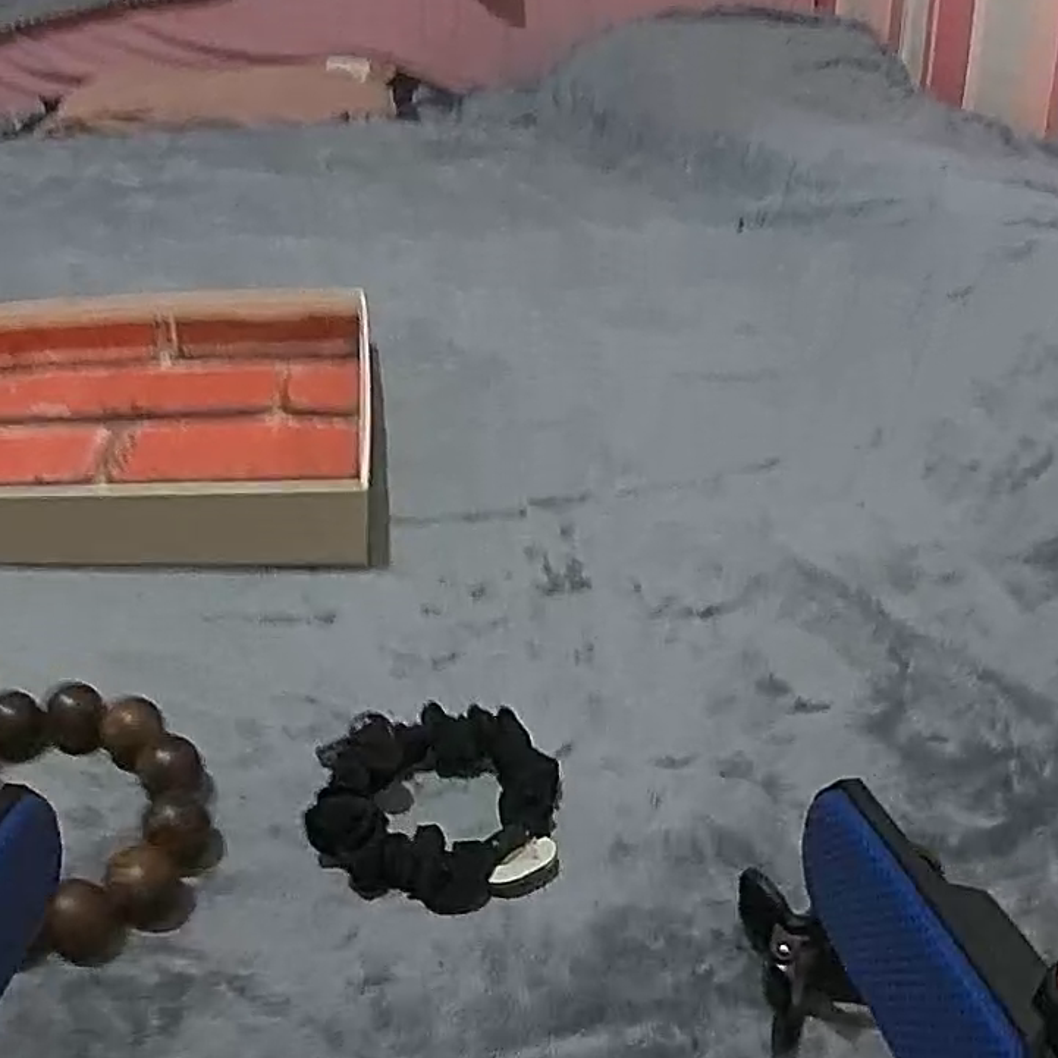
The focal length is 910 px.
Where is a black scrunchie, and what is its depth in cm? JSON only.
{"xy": [352, 838], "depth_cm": 22.3}
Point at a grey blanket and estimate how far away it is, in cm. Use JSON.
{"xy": [818, 427], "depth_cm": 44.9}
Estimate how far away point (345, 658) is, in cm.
29.9
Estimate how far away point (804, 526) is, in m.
0.367
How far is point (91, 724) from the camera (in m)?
0.251
